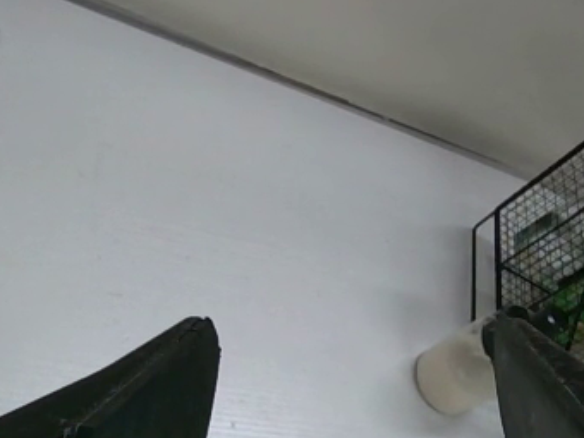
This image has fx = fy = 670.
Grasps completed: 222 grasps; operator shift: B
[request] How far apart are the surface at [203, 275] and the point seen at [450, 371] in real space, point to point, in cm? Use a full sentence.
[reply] Taking depth into account, the surface at [203, 275] and the point seen at [450, 371] are 21.8 cm apart.
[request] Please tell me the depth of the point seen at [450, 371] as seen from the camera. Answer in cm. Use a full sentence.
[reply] The z-distance from the camera to the point seen at [450, 371] is 54.9 cm.
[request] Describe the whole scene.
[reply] A mostly bare white surface fills the view, with a plain pale wall along its far edge. On the right are a black wire mesh holder with some greenish items in it and a cream-coloured rounded object lying next to it. Two dark gripper fingers reach in from the bottom of the picture.
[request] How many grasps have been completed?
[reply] 222 grasps
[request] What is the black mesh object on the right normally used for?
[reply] Holding or storing things.
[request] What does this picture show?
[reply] A gripper's dark fingers are over a white surface, with a cream cylindrical object and a black wire mesh holder on the right.
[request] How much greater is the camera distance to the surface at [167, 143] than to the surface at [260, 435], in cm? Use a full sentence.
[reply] The surface at [167, 143] sits deeper in the scene than the surface at [260, 435], by 10.4 cm.
